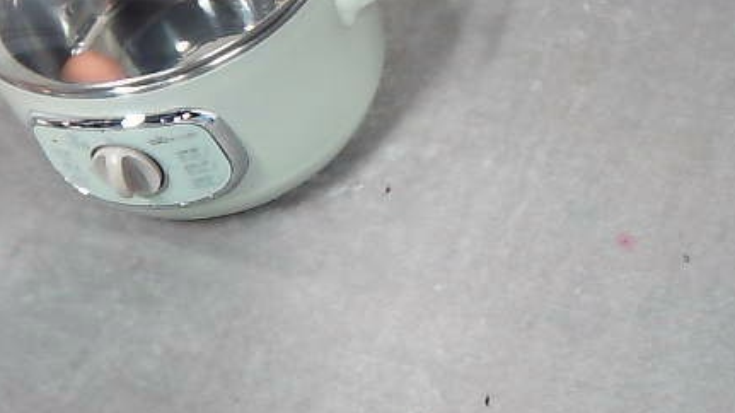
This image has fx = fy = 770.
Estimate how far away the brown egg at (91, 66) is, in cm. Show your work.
Real size: about 3.8 cm
Edge pixels: (63, 66), (120, 66)
Size in pixels = 120 - 63 = 57 px
Distance = focal length * real size / size in pixels = 770 * 3.8 / 57 = 51.3 cm
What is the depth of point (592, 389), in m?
0.428
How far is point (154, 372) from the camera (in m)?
0.472
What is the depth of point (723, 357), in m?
0.426
